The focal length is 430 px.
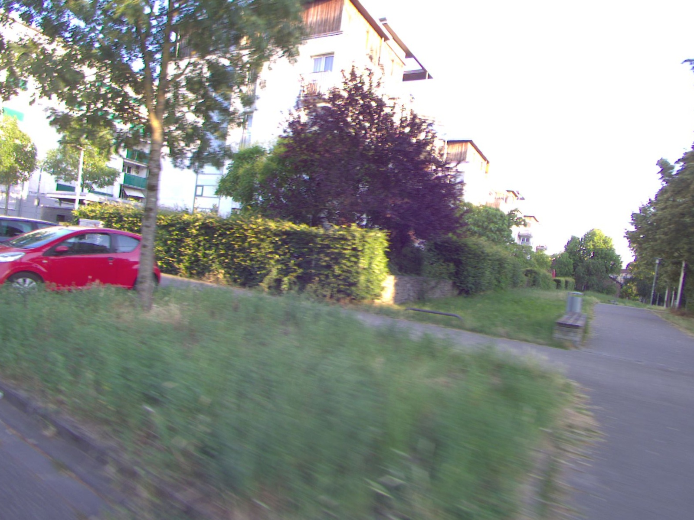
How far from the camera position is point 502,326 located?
1084 cm

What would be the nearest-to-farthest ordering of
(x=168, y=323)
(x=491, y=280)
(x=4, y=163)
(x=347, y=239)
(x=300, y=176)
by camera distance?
1. (x=168, y=323)
2. (x=347, y=239)
3. (x=300, y=176)
4. (x=491, y=280)
5. (x=4, y=163)

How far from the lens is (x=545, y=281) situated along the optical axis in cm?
4254

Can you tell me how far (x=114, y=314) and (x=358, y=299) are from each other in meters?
5.94

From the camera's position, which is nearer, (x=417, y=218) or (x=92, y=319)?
(x=92, y=319)

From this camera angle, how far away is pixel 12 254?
796 centimetres

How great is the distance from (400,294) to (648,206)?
2572 centimetres

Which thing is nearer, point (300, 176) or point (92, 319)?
point (92, 319)

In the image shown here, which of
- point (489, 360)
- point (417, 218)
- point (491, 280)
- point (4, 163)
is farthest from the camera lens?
point (4, 163)

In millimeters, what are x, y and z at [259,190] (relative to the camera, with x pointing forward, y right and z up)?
(17131, -3398, 2630)

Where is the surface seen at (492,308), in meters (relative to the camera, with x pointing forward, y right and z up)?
(15.05, 5.25, -1.68)

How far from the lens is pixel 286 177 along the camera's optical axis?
56.8ft

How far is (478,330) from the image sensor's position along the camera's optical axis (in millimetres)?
9146

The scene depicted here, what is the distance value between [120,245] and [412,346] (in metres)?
7.95

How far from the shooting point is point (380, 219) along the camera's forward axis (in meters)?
13.8

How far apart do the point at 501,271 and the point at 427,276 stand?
766 cm

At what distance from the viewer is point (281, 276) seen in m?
12.4

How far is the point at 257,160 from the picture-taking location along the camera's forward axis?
16.3 m

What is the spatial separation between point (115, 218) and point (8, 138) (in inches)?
1047

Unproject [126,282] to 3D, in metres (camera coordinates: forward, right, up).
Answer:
(9.57, -4.76, -0.48)

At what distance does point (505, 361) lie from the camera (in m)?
5.76

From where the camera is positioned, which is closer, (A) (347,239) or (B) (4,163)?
(A) (347,239)

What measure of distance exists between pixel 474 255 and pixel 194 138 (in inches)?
556
